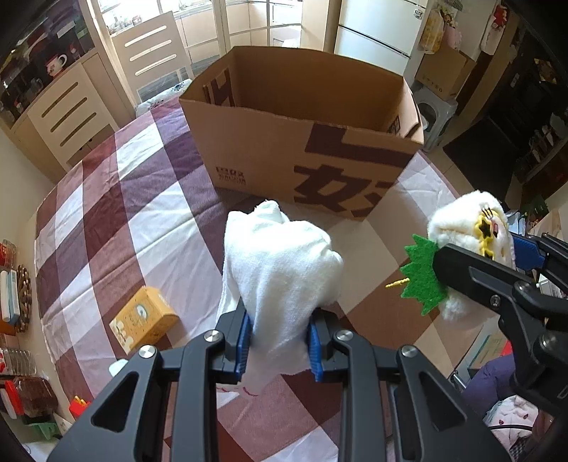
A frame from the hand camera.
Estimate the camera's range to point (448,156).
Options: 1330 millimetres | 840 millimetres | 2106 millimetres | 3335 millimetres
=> 1330 millimetres
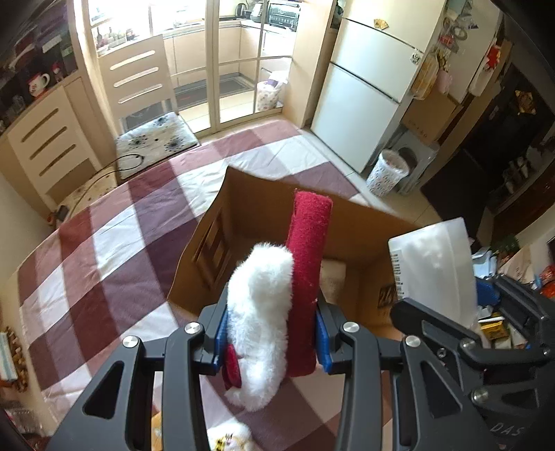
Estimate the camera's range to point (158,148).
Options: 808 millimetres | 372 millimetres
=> 808 millimetres
